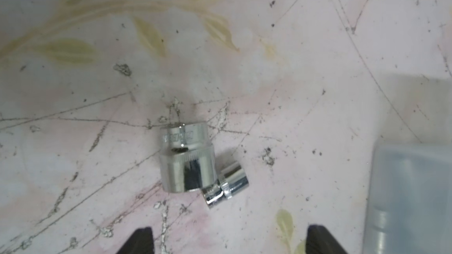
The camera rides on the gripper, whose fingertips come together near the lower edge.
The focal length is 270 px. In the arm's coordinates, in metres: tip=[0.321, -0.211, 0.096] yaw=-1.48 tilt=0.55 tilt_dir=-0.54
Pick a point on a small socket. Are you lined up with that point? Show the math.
Small socket: pixel (227, 185)
Going straight down, the gripper lands at: (199, 192)
Error right in the image ≈ 0.021 m
Error up in the image ≈ -0.005 m, after correcting for the viewing angle (in raw pixels, the point is above the landing spot)
Image right, in the arm's axes = (cos(yaw), sin(yaw)) = (cos(-1.48), sin(-1.48)) = (0.091, -0.996)
Image up, in the arm's axes = (-sin(yaw), cos(yaw)) = (0.996, 0.091)
Move = error right × image right + error up × image up = 0.021 × (0.091, -0.996) + (-0.005) × (0.996, 0.091) = (-0.003, -0.021) m
New position = tip + move = (0.321, -0.211) + (-0.003, -0.021) = (0.318, -0.232) m
Distance to move = √((-0.003)² + (-0.021)²) = 0.021 m
Lined up (within 0.02 m)? 0.021 ≥ 0.02, so no
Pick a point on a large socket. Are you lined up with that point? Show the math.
Large socket: pixel (181, 163)
Going straight down, the gripper lands at: (199, 192)
Error right in the image ≈ -0.009 m
Error up in the image ≈ 0.015 m
Image right, in the arm's axes = (cos(yaw), sin(yaw)) = (cos(-1.48), sin(-1.48)) = (0.091, -0.996)
Image up, in the arm's axes = (-sin(yaw), cos(yaw)) = (0.996, 0.091)
Move = error right × image right + error up × image up = -0.009 × (0.091, -0.996) + 0.015 × (0.996, 0.091) = (0.014, 0.010) m
New position = tip + move = (0.321, -0.211) + (0.014, 0.010) = (0.335, -0.201) m
Distance to move = √(0.014² + 0.010²) = 0.017 m
Lined up (within 0.02 m)? 0.017 < 0.02, so yes
